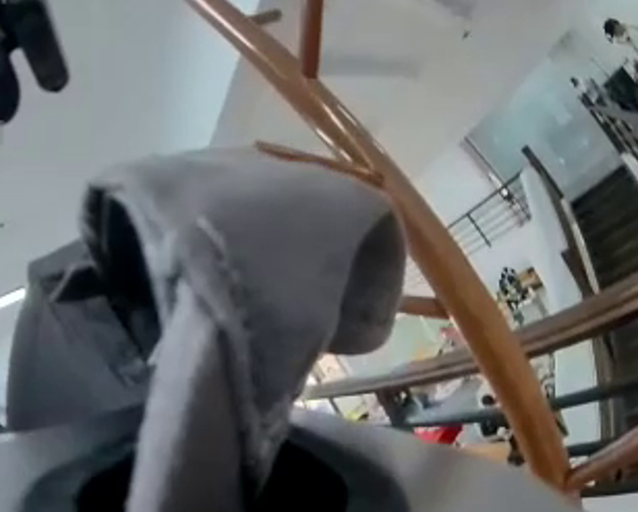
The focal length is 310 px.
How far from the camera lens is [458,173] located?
6696 millimetres

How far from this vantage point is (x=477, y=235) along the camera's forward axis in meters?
6.67

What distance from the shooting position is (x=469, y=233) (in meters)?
6.73

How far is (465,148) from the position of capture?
662.6 cm

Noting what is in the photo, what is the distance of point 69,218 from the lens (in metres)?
2.81

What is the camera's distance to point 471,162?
21.568 ft
